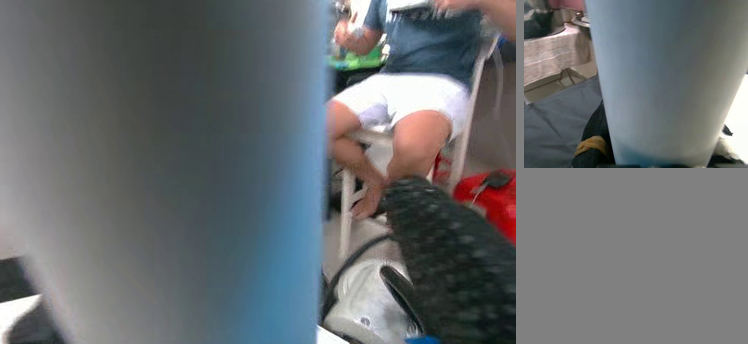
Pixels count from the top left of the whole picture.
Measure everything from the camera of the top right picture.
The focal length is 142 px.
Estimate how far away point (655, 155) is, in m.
0.061
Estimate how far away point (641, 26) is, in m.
0.039
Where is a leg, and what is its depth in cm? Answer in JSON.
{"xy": [664, 80], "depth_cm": 4.4}
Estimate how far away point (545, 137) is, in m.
0.238
